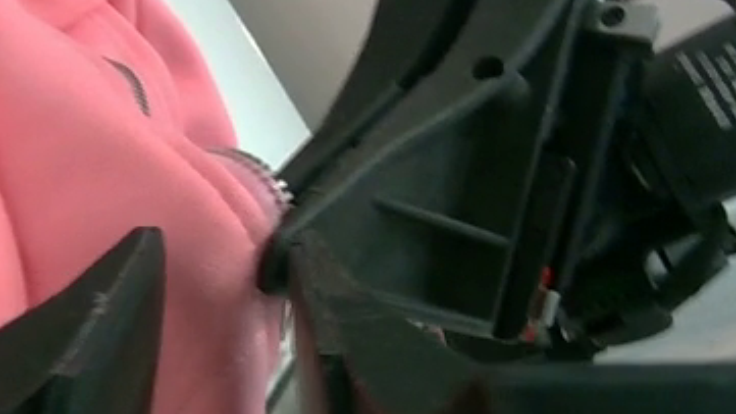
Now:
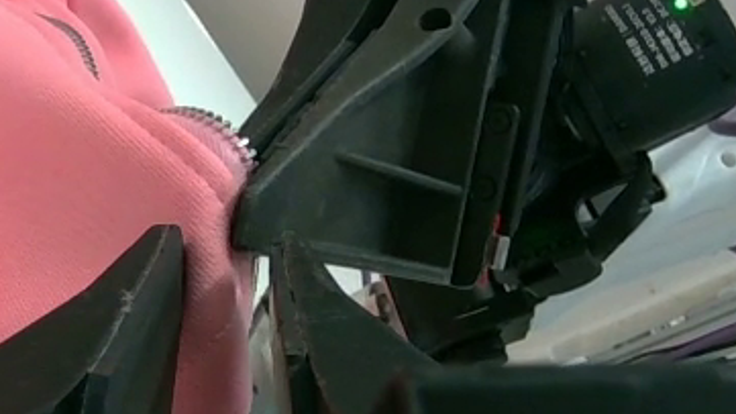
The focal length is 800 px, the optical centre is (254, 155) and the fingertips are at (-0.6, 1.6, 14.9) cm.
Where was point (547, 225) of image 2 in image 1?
[611, 276]
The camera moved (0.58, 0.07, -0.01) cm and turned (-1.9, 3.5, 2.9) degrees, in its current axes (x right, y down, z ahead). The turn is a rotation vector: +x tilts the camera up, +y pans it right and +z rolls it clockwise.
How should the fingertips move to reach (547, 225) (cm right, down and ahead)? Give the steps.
Same point in image 1: (611, 276)
Lens distortion: small, but the shift is too small to rely on once the turn is undone
Depth by eye: about 33.0 cm
Right of the camera = (x - centre x) * depth / focal length = (547 - 254) * 33.0 / 800 = 12.1 cm
Down from the camera = (y - centre y) * depth / focal length = (225 - 155) * 33.0 / 800 = 2.9 cm
Offset = (right, down, depth) - fingertips = (12.1, 2.9, 33.0) - (-0.6, 1.6, 14.9) = (12.7, 1.3, 18.1) cm
Between the fingers? no
